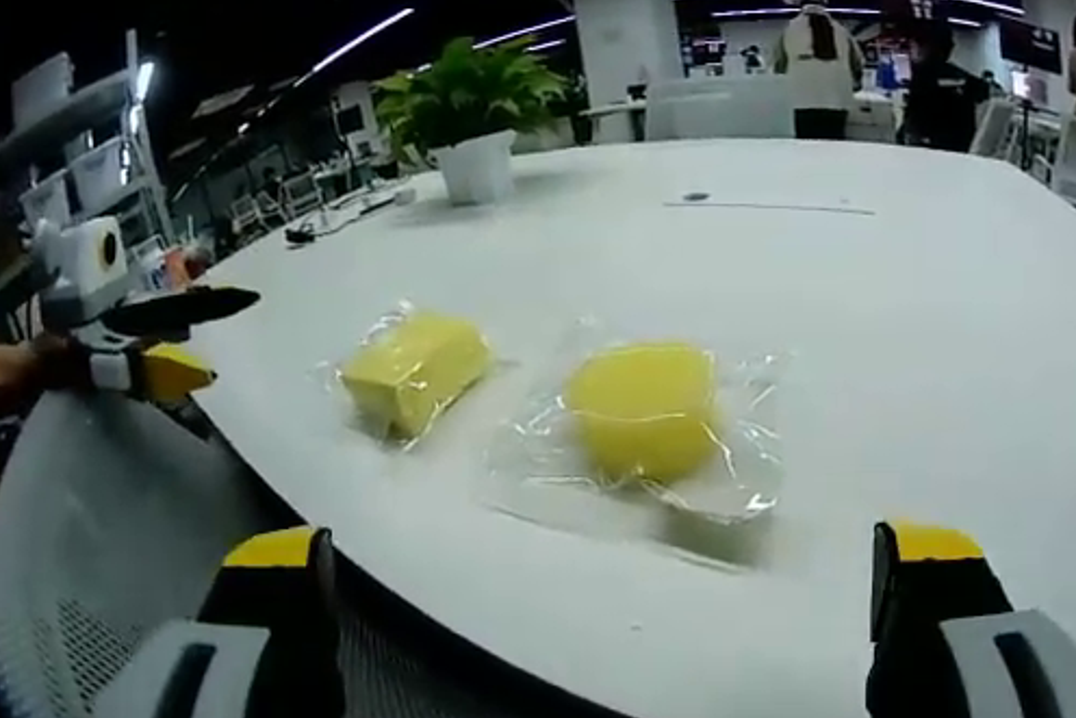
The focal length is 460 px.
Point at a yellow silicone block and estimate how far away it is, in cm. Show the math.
Position in the image: (641, 402)
Endpoints: (577, 418), (715, 410)
Size in pixels = sqrt((715 - 577)^2 + (418 - 410)^2) = 138 px
Real size ≈ 6.8 cm
Depth = focal length * real size / size in pixels = 460 * 6.8 / 138 = 22.7 cm
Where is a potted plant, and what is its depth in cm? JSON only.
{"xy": [458, 111], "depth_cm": 70.6}
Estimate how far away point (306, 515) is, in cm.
22.3
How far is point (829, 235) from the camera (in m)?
0.445
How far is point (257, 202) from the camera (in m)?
4.703
